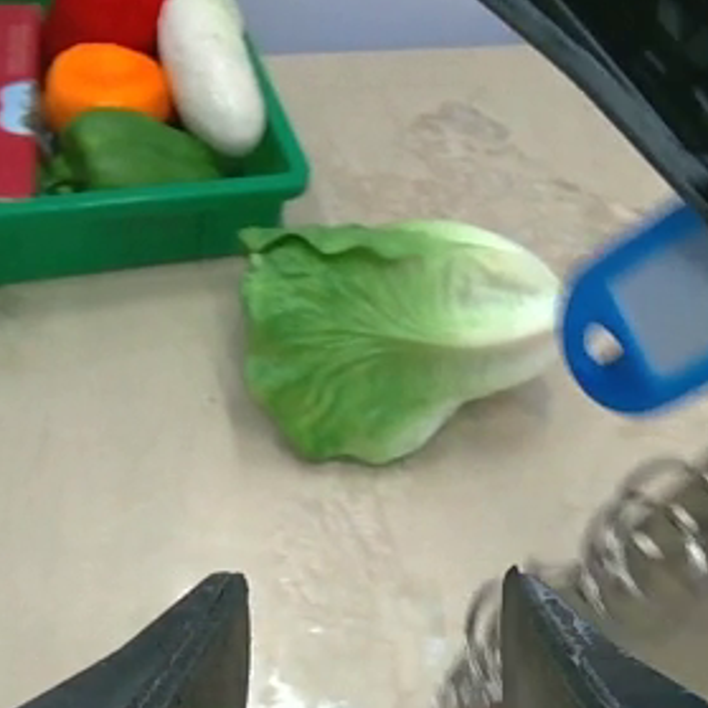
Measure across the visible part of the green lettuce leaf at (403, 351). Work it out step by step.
Actual span ≈ 11.6 cm
Edge pixels: (398, 225), (408, 453)
Span in the image = √((408 − 398)² + (453 − 225)²) = 228 px
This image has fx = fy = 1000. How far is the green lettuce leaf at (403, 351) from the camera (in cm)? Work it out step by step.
Depth = focal length × actual span / span in the image = 1000 × 11.6 / 228 = 50.9 cm
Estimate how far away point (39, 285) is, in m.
0.572
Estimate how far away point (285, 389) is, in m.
0.497
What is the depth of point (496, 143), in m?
0.718
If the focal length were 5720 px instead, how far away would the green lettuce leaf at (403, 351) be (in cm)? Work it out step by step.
Depth = focal length × actual span / span in the image = 5720 × 11.6 / 228 = 291.0 cm
